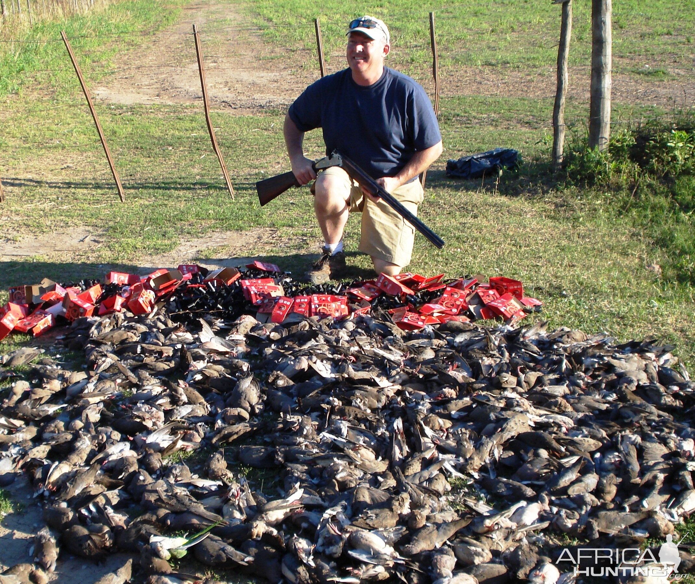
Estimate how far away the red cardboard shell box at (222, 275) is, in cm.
521.1
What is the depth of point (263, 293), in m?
4.930
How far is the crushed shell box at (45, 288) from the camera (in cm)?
506.2
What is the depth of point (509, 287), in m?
5.199
